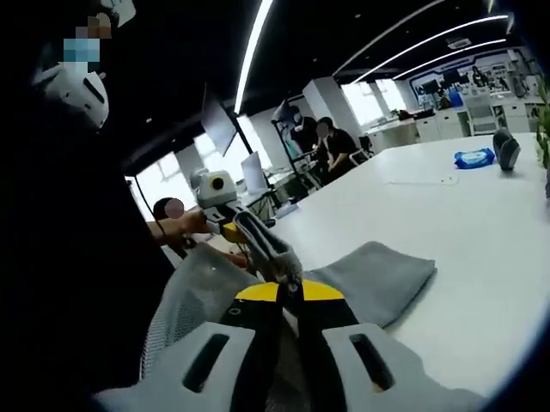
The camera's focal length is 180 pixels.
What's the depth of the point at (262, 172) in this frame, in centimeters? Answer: 105.8cm
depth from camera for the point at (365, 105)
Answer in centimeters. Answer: 481.3cm
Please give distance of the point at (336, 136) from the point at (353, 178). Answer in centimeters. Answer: 169.0cm
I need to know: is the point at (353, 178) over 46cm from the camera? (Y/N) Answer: Y
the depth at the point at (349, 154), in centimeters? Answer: 228.5cm
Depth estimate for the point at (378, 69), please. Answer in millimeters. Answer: 4317mm
